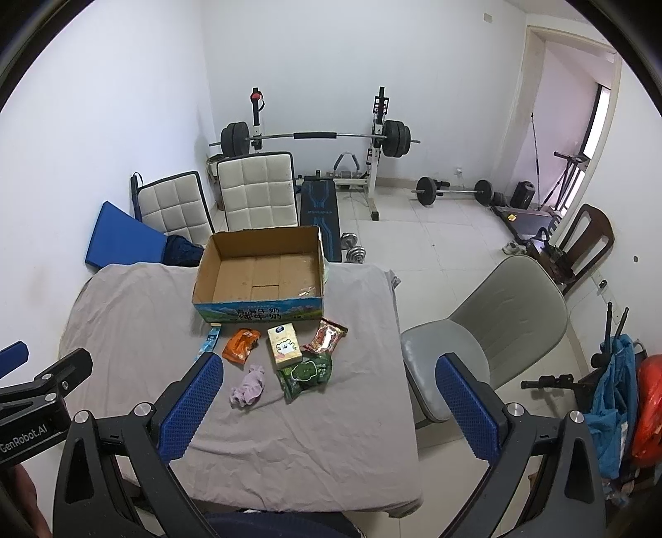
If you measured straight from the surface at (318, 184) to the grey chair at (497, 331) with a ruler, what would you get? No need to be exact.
176 centimetres.
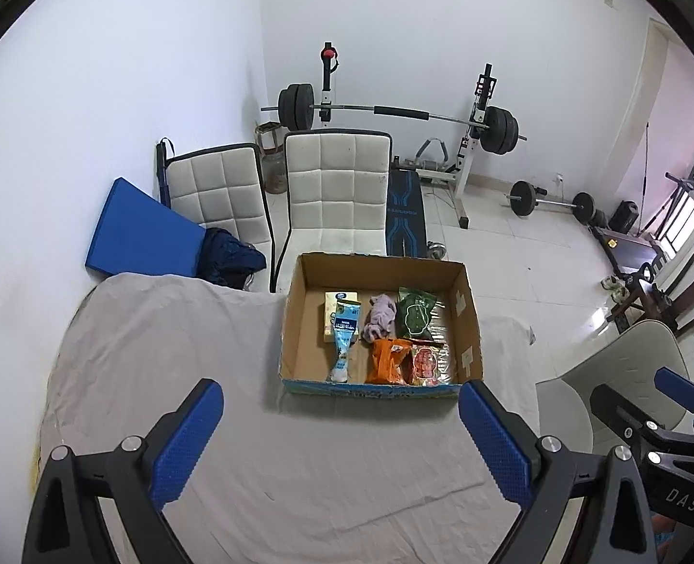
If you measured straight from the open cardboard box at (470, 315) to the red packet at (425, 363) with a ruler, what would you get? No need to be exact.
12 centimetres.
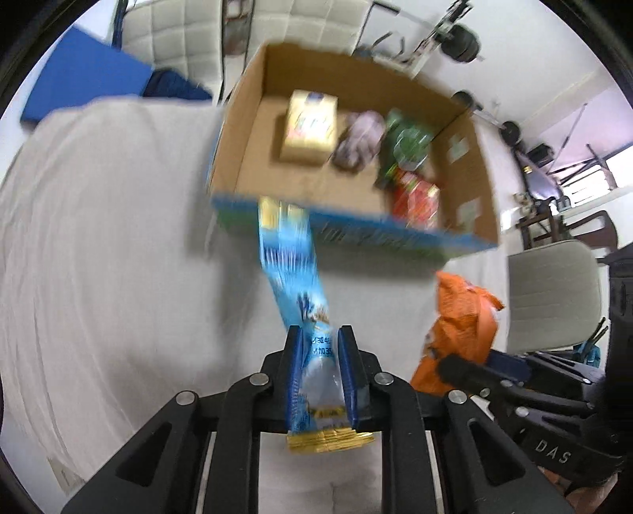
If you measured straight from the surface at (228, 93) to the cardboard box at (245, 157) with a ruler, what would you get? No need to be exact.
71 centimetres.
